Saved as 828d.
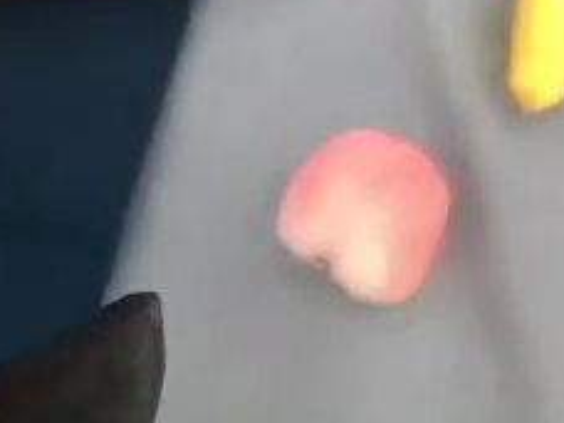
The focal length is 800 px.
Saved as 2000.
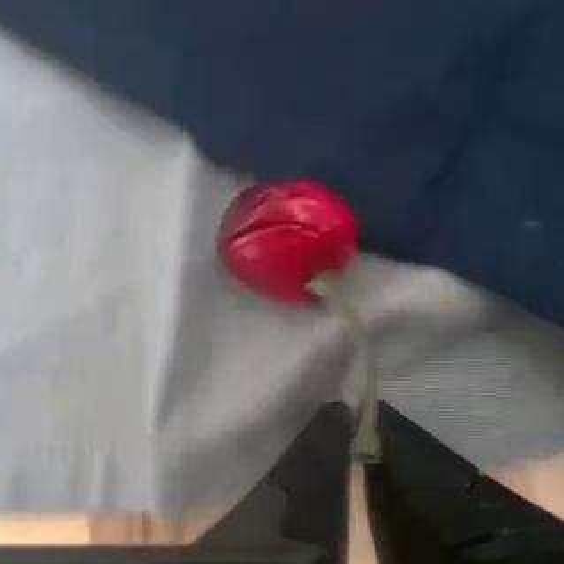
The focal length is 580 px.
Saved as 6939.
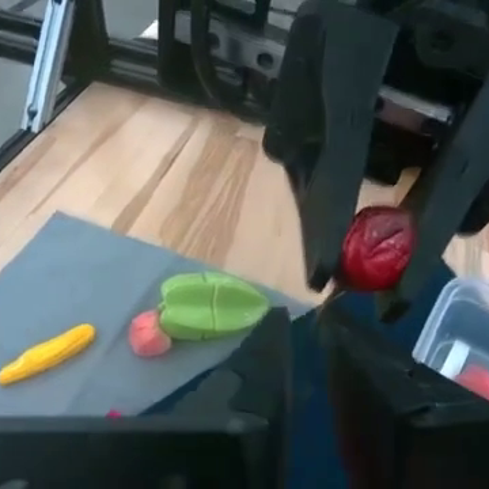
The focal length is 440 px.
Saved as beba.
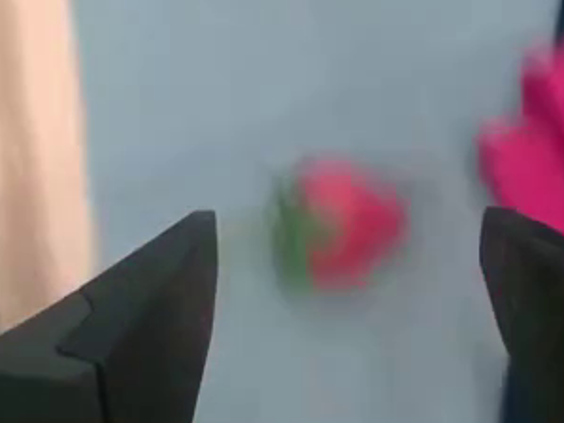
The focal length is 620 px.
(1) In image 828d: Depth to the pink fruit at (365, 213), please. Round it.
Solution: 15 cm
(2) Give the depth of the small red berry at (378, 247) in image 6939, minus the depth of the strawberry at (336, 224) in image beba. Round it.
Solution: -7 cm
